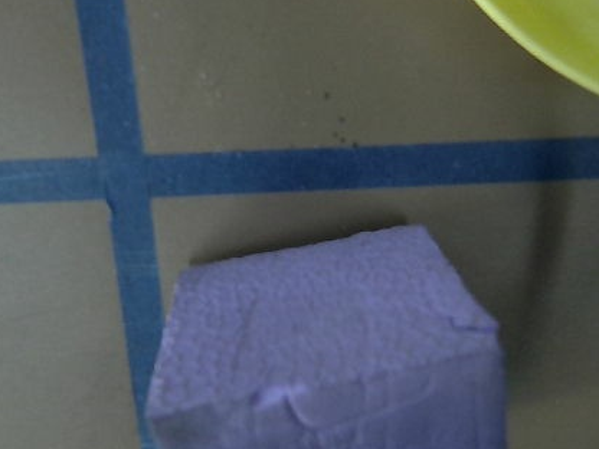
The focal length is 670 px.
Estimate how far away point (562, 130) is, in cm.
16.5
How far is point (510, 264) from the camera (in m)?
0.18
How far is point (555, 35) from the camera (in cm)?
14.2
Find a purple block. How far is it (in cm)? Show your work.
Location: (327, 405)
Edge pixels: (153, 426), (503, 412)
Apparent span = √((503 − 153)² + (426 − 412)²) = 350 px
True span ≈ 6.1 cm
Depth = focal length × true span ÷ apparent span = 670 × 6.1 ÷ 350 = 11.7 cm
